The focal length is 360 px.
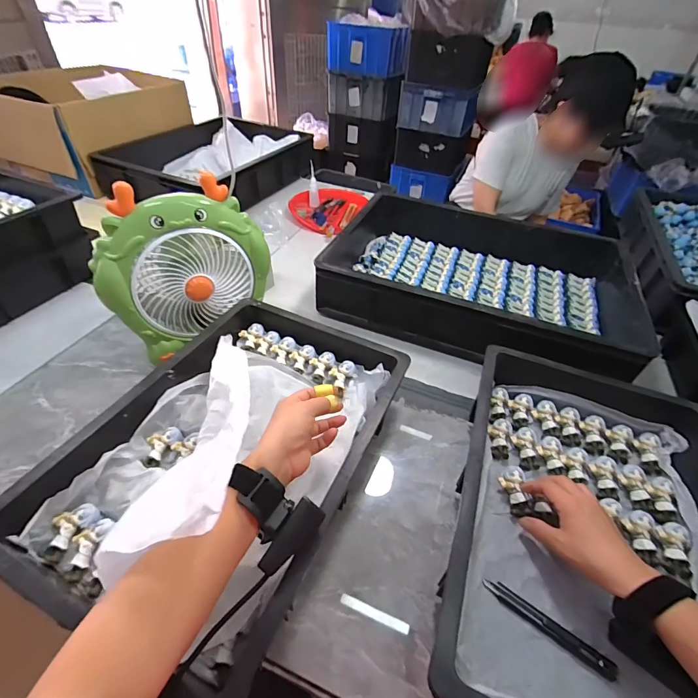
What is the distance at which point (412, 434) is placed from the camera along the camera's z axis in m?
0.56

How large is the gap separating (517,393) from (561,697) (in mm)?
359

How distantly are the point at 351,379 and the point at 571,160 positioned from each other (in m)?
0.94

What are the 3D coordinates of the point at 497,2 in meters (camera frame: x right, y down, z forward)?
(0.624, -1.455, 1.524)

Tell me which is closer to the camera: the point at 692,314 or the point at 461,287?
the point at 692,314

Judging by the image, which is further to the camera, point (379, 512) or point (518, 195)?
point (518, 195)

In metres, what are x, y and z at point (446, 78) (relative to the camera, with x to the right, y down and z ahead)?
(0.456, -1.261, 1.695)

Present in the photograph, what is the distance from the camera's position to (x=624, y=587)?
32.7cm

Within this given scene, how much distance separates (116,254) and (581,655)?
2.305ft

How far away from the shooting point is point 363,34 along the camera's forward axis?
5.969ft

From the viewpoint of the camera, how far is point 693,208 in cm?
82.0

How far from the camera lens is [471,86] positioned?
1610 millimetres

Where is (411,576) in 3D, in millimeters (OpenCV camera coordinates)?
(72, 263, 419)

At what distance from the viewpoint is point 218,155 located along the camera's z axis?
1130 mm

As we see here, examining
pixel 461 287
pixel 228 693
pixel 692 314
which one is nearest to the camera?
pixel 228 693

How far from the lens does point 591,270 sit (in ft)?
2.54

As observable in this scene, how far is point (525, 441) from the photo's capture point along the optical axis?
517mm

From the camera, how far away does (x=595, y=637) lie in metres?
0.37

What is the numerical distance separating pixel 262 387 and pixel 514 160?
1016mm

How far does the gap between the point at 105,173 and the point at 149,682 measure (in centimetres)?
120.4

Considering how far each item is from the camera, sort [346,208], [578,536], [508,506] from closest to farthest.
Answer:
[578,536], [508,506], [346,208]

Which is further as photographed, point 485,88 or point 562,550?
point 485,88

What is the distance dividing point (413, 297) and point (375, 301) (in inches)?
2.89
